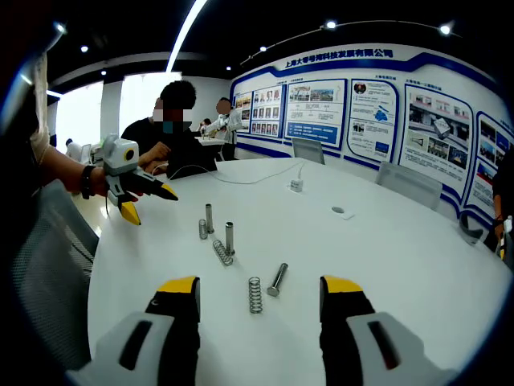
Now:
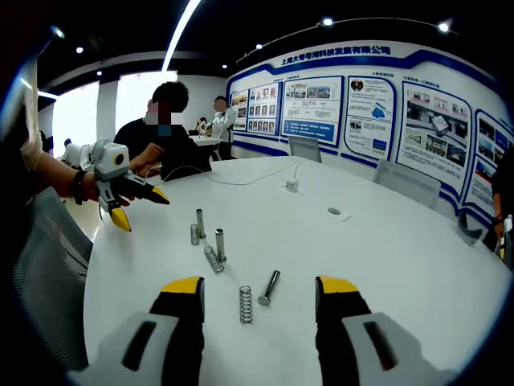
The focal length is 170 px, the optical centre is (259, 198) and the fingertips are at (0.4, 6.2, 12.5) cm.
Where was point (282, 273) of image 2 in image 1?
[289, 266]
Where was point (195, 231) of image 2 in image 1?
[203, 226]
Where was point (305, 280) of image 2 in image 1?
[311, 273]
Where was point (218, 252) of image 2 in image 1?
[226, 246]
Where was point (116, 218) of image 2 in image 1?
[126, 211]
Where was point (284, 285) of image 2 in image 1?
[291, 278]
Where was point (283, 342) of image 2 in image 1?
[289, 336]
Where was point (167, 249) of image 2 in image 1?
[175, 244]
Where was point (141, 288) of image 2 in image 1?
[146, 282]
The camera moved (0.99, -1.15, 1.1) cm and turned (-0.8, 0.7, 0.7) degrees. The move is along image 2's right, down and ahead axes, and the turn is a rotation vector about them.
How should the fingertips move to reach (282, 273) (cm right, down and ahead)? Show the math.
Same point in image 1: (289, 266)
Lens distortion: too large to triangulate
Estimated depth ≈ 24.2 cm
Right of the camera ≈ 3.5 cm
Down from the camera ≈ 11.6 cm
From the fingertips = (right, down, depth) − fingertips = (3.5, 11.6, 24.2) − (0.4, 6.2, 12.5) = (3.1, 5.4, 11.7) cm
Between the fingers? no
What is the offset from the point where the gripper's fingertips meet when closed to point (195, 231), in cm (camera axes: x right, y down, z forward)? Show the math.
Same point in image 1: (203, 226)
Lens distortion: small
With the camera's turn undone = (203, 226) rotated by (0.8, -0.7, -0.7) degrees = (201, 224)
Disparity in y = 224 − 231 = -7 px, too small to triangulate
Estimated depth ≈ 31.1 cm
Right of the camera ≈ -12.6 cm
Down from the camera ≈ 6.4 cm
From the fingertips = (right, down, depth) − fingertips = (-12.6, 6.4, 31.1) − (0.4, 6.2, 12.5) = (-13.0, 0.2, 18.6) cm
Between the fingers? no
